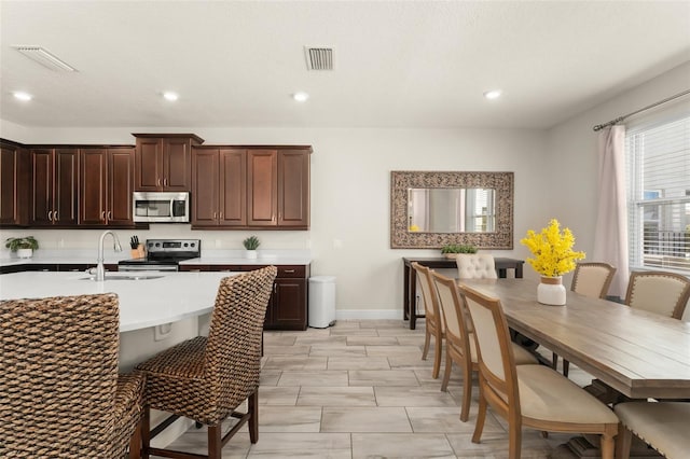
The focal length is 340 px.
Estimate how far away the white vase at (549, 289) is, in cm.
235.9
